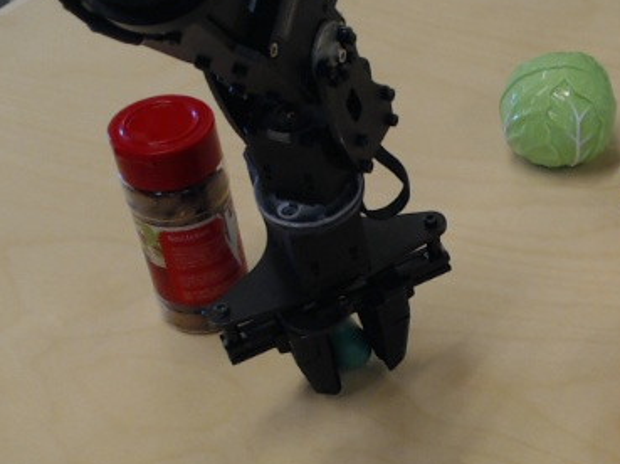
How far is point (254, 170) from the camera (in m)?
0.381
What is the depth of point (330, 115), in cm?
32.2
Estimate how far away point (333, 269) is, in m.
0.396
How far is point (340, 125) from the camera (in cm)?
32.8
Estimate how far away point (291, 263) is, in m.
0.396
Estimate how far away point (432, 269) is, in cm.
43.7
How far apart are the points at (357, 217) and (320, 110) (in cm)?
4.8
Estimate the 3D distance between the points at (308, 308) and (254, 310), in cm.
2.9
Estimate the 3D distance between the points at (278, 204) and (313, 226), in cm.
1.8
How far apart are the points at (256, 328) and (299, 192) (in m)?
0.078
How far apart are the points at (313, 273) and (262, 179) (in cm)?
4.5
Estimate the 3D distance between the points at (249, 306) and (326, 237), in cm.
4.5
